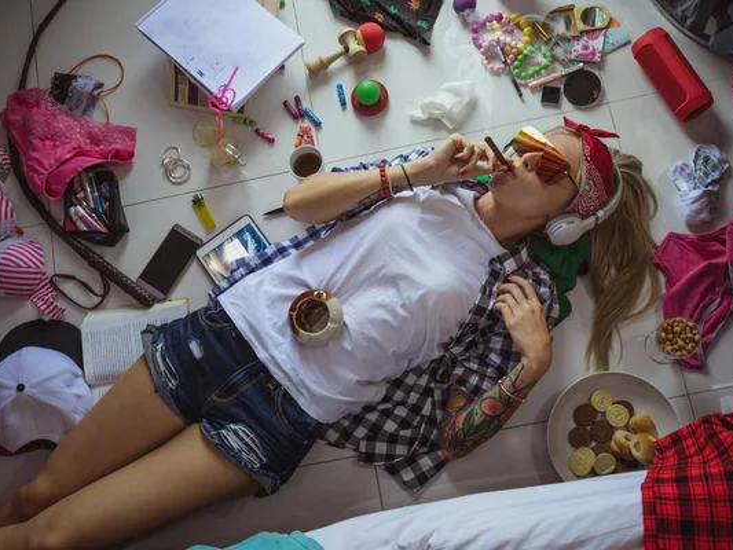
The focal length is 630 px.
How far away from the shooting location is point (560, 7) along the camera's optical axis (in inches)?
97.4

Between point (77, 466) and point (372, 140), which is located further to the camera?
point (372, 140)

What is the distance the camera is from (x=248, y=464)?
6.03 ft

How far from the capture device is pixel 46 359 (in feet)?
6.88

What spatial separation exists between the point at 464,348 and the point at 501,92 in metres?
1.06

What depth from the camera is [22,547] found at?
1797 mm

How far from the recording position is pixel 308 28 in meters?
2.48

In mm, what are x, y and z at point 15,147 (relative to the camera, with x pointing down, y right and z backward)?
(-475, -1309, -2354)

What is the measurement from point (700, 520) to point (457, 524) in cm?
58

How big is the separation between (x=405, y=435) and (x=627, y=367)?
0.84 meters

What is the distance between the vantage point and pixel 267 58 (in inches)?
91.1

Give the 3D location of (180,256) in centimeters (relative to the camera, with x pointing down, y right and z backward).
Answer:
(-7, -67, -229)

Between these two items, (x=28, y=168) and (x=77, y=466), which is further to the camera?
(x=28, y=168)

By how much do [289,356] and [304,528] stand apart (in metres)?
0.68

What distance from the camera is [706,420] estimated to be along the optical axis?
175 centimetres

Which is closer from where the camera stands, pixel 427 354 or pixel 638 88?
pixel 427 354

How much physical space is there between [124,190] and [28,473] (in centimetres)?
104

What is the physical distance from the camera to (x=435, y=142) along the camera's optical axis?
7.86 feet

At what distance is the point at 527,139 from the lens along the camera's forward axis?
1.73 metres

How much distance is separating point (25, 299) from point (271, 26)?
52.3 inches

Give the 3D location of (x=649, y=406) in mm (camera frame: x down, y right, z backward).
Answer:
(432, 932, -2087)
